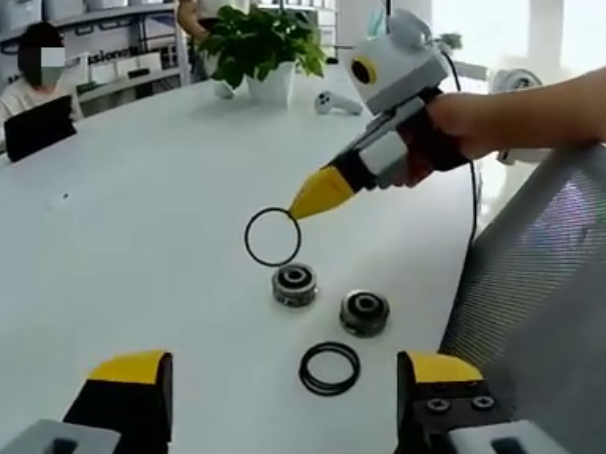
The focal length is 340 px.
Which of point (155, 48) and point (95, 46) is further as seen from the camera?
point (155, 48)

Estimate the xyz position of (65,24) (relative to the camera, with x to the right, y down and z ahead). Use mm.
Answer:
(-1541, -1277, 1450)

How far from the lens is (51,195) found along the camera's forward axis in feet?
1.587

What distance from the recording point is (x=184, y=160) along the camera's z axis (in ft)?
1.930

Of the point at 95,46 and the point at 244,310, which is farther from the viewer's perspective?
the point at 95,46

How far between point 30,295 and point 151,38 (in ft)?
9.713

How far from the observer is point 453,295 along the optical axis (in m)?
0.303

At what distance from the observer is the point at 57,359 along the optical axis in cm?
22.6

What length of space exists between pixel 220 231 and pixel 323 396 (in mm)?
240

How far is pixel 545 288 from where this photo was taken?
0.723 ft

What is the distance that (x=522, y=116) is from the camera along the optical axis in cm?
23.5

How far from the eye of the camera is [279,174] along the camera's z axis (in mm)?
531

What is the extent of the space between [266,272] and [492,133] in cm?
25.4

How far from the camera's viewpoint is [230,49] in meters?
0.812

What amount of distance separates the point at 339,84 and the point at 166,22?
2.297 meters

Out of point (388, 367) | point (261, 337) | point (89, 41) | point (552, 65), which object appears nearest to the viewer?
point (388, 367)

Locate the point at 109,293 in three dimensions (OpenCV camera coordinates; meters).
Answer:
(-0.200, 0.072, 0.302)

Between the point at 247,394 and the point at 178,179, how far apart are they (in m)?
0.395

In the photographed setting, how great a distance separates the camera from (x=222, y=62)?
2.759ft

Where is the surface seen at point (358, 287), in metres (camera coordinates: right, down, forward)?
(0.054, 0.059, 0.321)

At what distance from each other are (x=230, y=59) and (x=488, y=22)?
5206 mm

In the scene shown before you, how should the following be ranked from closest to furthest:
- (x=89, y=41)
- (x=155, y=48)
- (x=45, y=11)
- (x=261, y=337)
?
(x=261, y=337) < (x=45, y=11) < (x=89, y=41) < (x=155, y=48)

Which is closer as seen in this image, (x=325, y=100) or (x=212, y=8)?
(x=325, y=100)
